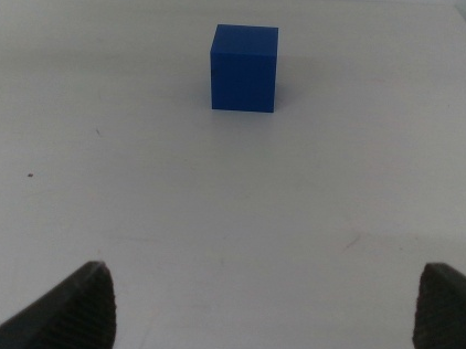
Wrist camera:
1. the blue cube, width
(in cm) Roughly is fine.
5 centimeters
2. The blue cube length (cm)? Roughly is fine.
7 centimeters
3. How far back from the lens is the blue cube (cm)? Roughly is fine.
38 centimeters
